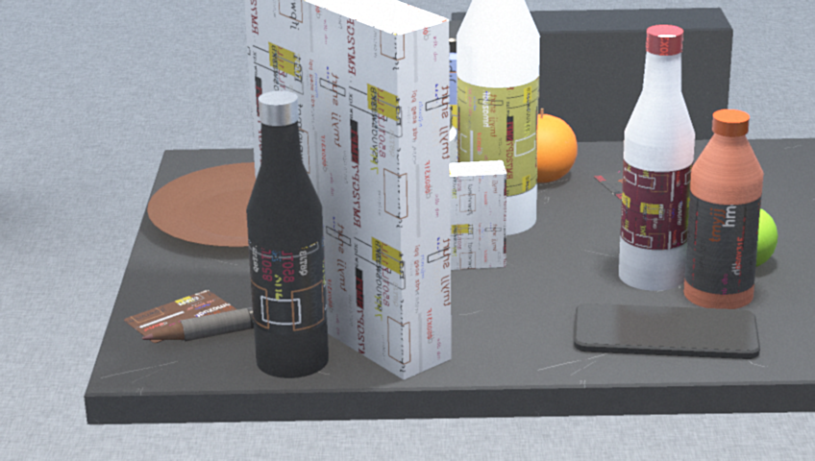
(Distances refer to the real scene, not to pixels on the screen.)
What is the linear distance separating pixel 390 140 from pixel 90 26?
3.54 metres

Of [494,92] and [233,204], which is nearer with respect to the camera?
[494,92]

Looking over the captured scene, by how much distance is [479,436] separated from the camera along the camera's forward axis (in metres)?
2.71

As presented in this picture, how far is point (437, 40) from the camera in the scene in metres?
1.23

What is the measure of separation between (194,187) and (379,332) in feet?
1.28

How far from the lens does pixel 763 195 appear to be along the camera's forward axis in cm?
163.9

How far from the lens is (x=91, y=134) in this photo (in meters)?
3.91

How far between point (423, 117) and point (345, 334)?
0.23 m

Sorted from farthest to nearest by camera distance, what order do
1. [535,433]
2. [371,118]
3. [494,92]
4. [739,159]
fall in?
[535,433] > [494,92] > [739,159] > [371,118]

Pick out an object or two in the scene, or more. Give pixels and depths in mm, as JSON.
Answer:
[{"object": "bottle", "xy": [657, 171], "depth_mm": 1412}]

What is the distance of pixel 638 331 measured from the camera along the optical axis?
1.38 meters

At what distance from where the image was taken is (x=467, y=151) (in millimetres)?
1545

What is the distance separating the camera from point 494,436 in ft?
8.87

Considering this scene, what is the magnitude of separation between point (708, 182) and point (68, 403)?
1693 mm

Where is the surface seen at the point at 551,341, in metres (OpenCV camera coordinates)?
(0.120, 0.093, 1.383)

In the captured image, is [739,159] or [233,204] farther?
[233,204]

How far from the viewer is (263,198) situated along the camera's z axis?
4.195 ft

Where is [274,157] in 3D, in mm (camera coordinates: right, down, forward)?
(-102, -56, 1268)
